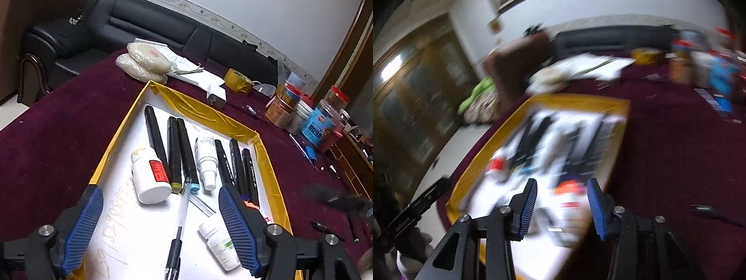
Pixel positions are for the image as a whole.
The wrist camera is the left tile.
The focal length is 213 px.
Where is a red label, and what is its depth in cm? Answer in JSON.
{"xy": [159, 171], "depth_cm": 20.0}
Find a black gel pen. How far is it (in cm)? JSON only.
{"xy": [176, 246], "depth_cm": 17.3}
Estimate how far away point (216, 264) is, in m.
0.174
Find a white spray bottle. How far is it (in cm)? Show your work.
Location: (207, 161)
Edges: (196, 163), (217, 161)
Span in the image = sqrt((217 - 196)^2 + (163 - 161)^2) = 21 px
Actual span ≈ 2.7 cm
Depth = focal length * actual span / span in the image = 213 * 2.7 / 21 = 27.4 cm
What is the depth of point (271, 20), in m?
1.452
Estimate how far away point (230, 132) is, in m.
0.370
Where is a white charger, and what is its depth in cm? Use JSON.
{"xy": [217, 96], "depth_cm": 47.5}
